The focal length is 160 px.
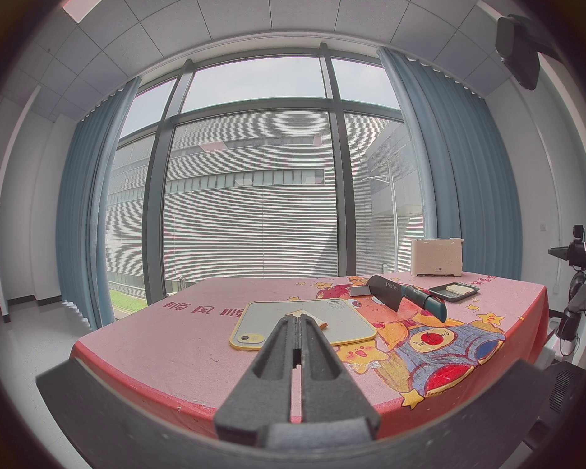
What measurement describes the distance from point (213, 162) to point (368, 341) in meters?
1.348

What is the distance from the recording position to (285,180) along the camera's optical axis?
1.080 metres

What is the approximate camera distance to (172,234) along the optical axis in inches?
43.24

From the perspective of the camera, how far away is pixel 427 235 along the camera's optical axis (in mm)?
894

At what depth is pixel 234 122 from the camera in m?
1.099

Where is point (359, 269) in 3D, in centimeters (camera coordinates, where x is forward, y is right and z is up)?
(103.0, 44.6, -23.2)

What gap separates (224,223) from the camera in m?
1.078

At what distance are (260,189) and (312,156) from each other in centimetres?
44.0

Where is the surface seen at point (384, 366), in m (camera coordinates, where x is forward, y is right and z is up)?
(0.157, 0.120, -0.171)

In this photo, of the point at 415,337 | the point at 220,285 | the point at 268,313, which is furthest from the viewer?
the point at 220,285

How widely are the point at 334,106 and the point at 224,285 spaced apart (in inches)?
53.29

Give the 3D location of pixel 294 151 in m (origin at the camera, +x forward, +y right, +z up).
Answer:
(1.084, 0.014, 0.594)

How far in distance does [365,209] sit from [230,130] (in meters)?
1.181

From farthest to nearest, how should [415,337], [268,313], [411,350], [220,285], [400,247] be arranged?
[400,247], [220,285], [268,313], [415,337], [411,350]

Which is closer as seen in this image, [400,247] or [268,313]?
[268,313]

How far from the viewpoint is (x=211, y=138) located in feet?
3.618

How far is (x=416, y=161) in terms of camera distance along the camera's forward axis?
3.104ft

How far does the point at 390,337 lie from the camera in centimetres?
21.7

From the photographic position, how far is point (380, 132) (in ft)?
3.473

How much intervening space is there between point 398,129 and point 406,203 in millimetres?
645

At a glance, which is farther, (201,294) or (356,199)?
(356,199)

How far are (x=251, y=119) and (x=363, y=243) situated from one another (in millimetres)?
1253
